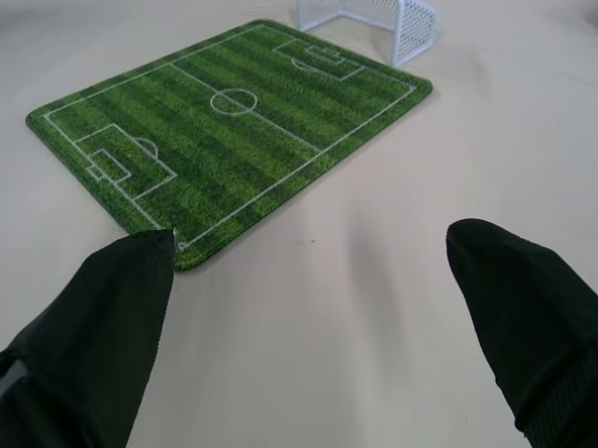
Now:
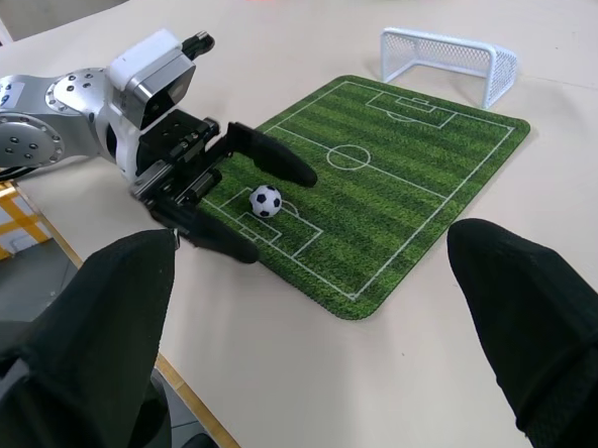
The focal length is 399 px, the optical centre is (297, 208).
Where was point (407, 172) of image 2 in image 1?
[290, 121]
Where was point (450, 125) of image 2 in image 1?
[352, 78]
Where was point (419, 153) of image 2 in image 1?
[309, 104]
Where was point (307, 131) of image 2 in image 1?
[200, 71]
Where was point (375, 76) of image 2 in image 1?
[294, 23]
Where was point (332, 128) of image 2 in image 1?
[228, 71]
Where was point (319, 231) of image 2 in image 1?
[173, 175]
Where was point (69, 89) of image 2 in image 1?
out of view
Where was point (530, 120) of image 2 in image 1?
[435, 81]
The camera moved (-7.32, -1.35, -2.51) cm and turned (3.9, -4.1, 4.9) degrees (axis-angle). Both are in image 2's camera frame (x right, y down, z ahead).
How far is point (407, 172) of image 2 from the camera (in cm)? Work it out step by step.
Match in image 1: (290, 121)
Lens distortion: small
Corrected for the turn = (290, 121) rotated by (-3.9, 4.1, -4.9) degrees = (312, 149)
Disparity in x = 312 − 407 = -95 px
Pixels from centre = 312 − 297 = 15 px
Depth = (focal length × move right − pixels from centre × move ahead) / disparity = (399 × (-7.32) − 15 × (-2.51)) / (-95) = (-2920.68 − (-37.65)) / (-95) = -2883.03 / (-95) = 30.3 cm
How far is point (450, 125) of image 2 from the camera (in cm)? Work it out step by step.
Match in image 1: (352, 78)
Lens distortion: small
Corrected for the turn = (352, 78) rotated by (-3.9, 4.1, -4.9) degrees = (370, 101)
Disparity in x = 370 − 450 = -80 px
Pixels from centre = 370 − 297 = 73 px
Depth = (focal length × move right − pixels from centre × move ahead) / disparity = (399 × (-7.32) − 73 × (-2.51)) / (-80) = (-2920.68 − (-183.23)) / (-80) = -2737.45 / (-80) = 34.2 cm
